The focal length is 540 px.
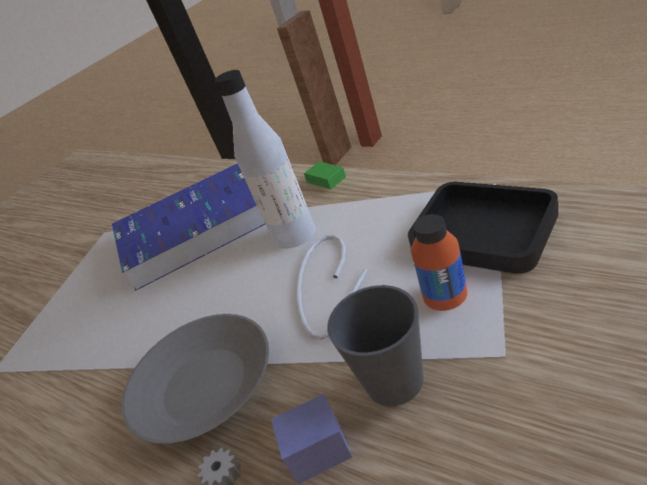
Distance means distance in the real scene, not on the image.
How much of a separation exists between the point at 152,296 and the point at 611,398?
55.3cm

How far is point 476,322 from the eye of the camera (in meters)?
0.531

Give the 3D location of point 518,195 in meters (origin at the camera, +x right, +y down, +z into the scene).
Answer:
(0.234, -0.056, 0.640)

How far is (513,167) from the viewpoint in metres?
1.922

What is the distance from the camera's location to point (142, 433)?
52.2 cm

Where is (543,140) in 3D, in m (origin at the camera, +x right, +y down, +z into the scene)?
(0.826, -0.381, 1.997)

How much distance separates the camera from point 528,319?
0.517 metres

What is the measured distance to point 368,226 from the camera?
0.708m

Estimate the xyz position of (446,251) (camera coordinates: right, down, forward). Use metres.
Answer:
(0.118, 0.009, 0.515)

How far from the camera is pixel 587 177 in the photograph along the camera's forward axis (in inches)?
69.19

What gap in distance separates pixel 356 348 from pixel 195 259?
0.347 metres

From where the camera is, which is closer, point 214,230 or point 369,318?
point 369,318

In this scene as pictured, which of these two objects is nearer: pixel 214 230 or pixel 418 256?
pixel 418 256

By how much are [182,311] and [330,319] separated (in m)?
0.284

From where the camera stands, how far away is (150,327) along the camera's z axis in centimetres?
68.1

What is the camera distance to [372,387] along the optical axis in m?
0.469

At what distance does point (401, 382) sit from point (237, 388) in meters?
0.183

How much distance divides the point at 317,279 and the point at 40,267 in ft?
1.653

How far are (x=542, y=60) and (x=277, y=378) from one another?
96.46 inches

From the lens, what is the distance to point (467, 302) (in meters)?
0.555
